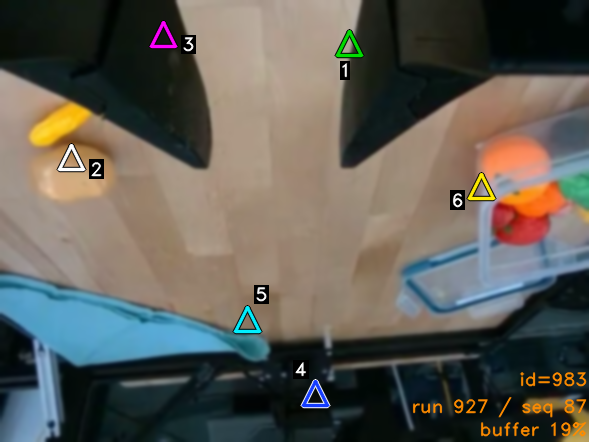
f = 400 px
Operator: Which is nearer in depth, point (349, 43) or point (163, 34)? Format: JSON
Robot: {"result": "point (163, 34)"}
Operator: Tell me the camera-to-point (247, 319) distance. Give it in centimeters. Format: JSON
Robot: {"result_cm": 58.2}
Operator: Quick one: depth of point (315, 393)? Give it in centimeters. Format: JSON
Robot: {"result_cm": 65.2}
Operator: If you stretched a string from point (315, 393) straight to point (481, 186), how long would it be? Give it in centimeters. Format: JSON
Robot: {"result_cm": 48.2}
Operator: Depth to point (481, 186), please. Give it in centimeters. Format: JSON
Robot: {"result_cm": 29.9}
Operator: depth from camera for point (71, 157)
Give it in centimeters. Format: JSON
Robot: {"result_cm": 28.0}
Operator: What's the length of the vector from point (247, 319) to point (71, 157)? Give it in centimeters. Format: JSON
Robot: {"result_cm": 36.6}
